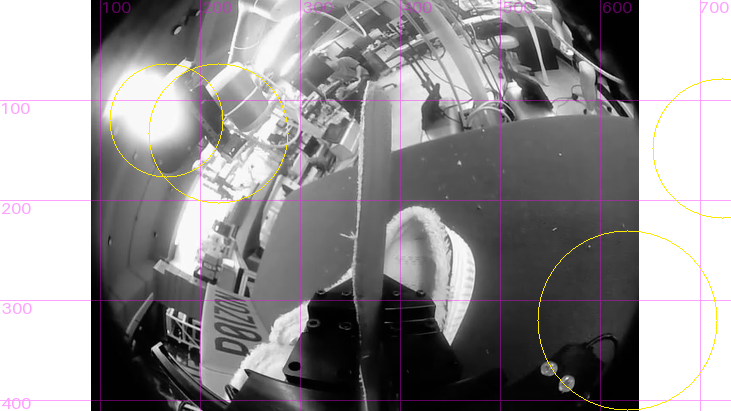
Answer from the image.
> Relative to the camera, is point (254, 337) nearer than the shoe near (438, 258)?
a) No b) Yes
a) No
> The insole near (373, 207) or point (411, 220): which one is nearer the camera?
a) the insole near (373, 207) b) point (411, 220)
a) the insole near (373, 207)
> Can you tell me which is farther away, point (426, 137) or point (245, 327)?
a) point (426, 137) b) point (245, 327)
a) point (426, 137)
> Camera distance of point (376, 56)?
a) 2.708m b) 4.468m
a) 2.708m
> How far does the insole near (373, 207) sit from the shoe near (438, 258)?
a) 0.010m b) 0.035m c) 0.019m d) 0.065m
d) 0.065m
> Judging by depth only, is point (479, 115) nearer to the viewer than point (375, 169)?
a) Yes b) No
b) No
